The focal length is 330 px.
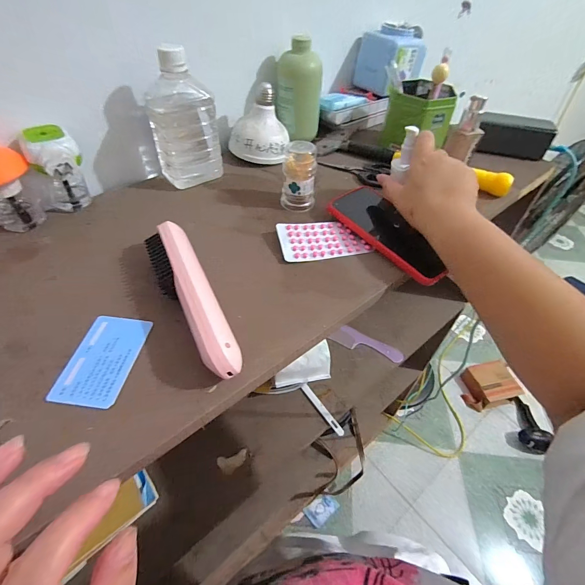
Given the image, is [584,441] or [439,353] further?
[439,353]

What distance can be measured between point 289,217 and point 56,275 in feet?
0.883

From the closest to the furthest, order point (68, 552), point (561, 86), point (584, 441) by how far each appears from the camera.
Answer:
point (68, 552) < point (584, 441) < point (561, 86)

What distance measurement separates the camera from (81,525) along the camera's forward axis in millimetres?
150

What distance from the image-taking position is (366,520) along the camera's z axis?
46.98 inches

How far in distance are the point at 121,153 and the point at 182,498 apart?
526mm

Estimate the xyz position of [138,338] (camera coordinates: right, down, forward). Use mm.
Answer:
(-141, 42, 302)

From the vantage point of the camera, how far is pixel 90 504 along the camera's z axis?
0.511ft

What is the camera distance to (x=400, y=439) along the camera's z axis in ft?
4.341

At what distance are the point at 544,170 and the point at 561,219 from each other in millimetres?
378

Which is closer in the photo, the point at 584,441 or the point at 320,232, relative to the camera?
the point at 584,441

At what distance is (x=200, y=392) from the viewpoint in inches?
10.80

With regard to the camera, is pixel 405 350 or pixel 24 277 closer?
pixel 24 277

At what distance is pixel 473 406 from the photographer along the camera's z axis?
1.469 metres

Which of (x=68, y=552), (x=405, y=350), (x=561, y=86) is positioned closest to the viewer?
(x=68, y=552)

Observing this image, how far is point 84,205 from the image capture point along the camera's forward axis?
1.439 feet

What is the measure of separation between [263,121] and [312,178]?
0.143 metres

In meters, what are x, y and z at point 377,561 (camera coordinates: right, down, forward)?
(0.074, 0.234, 0.285)

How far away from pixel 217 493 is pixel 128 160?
533 millimetres

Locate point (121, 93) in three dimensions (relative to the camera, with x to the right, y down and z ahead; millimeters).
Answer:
(-218, -254, 420)

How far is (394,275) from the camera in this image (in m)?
0.368

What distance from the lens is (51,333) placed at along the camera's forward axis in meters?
0.303

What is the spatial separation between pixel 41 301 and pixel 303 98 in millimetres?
463
